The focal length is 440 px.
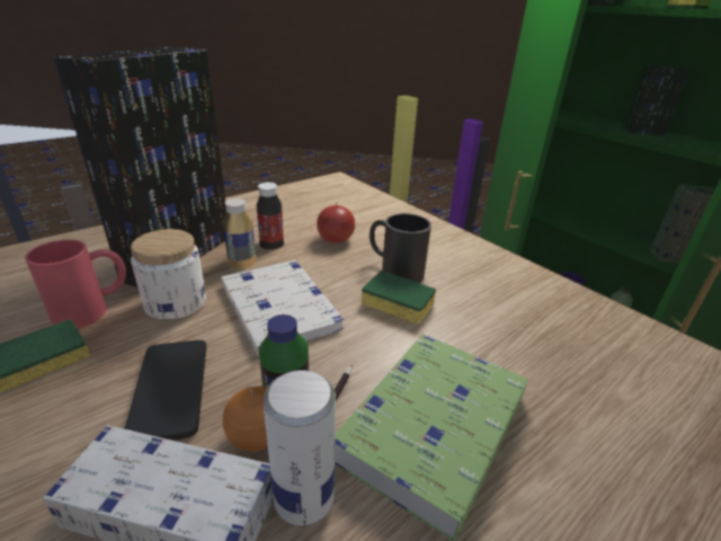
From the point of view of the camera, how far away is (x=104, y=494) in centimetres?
34.5

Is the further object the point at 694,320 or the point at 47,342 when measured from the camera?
the point at 694,320

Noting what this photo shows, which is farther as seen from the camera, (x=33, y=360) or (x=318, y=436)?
(x=33, y=360)

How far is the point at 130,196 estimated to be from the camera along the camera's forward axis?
583 mm

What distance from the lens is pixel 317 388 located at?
0.327m

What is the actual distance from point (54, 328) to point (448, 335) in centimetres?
49.9

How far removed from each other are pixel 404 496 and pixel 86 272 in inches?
18.49

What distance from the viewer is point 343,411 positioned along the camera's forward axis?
477 millimetres

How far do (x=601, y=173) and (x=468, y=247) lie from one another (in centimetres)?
89.5

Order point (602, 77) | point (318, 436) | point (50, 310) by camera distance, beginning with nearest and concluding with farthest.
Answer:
point (318, 436), point (50, 310), point (602, 77)

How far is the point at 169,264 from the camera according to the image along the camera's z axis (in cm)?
55.7

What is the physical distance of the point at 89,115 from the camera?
1.738 feet

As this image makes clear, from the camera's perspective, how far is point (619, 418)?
48.5cm

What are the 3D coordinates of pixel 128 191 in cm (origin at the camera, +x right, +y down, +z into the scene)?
(-30.6, -10.5, 58.0)

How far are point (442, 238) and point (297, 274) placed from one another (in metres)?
0.309

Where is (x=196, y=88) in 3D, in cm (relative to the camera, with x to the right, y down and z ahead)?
(-24.1, -26.8, 64.5)

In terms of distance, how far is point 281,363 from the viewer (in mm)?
432
